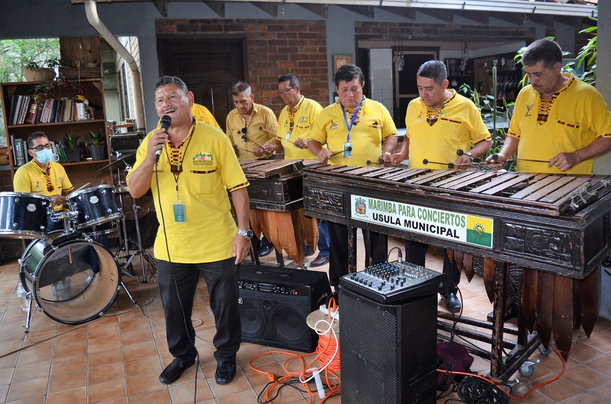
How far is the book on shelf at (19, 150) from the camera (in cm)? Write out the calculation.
Opposite edges: (17, 138), (20, 166)
Real size: about 31.4 cm
Size in pixels = sqrt((20 - 17)^2 + (166 - 138)^2) = 28 px
Focal length: about 500 px
Depth = focal length * real size / size in pixels = 500 * 31.4 / 28 = 560.7 cm
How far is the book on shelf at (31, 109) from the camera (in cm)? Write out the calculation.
Opposite edges: (34, 98), (29, 123)
Real size: about 27.9 cm
Size in pixels = sqrt((34 - 29)^2 + (123 - 98)^2) = 25 px
Depth = focal length * real size / size in pixels = 500 * 27.9 / 25 = 558.0 cm
